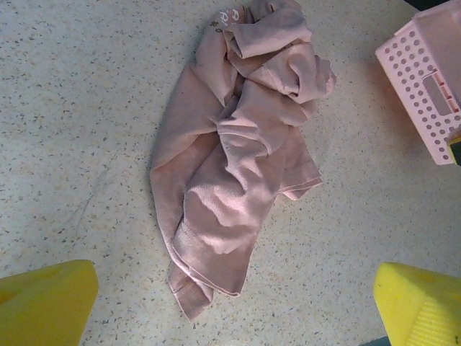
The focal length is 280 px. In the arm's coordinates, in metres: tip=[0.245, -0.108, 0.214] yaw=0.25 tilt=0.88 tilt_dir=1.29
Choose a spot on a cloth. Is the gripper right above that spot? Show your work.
Cloth: pixel (231, 151)
Spot straight below the gripper: (123, 255)
Gap right in the image ≈ 0.085 m
Gap up in the image ≈ 0.101 m
Image right, in the arm's axes = (cos(yaw), sin(yaw)) = (cos(0.25), sin(0.25)) = (0.969, 0.247)
Image up, in the arm's axes = (-sin(yaw), cos(yaw)) = (-0.247, 0.969)
Move = gap right × image right + gap up × image up = 0.085 × (0.969, 0.247) + 0.101 × (-0.247, 0.969) = (0.057, 0.119) m
Target = tip + move = (0.245, -0.108) + (0.057, 0.119) = (0.302, 0.011) m
Length of the move = √(0.057² + 0.119²) = 0.132 m
Lined up (within 0.02 m)? 0.132 ≥ 0.02, so no
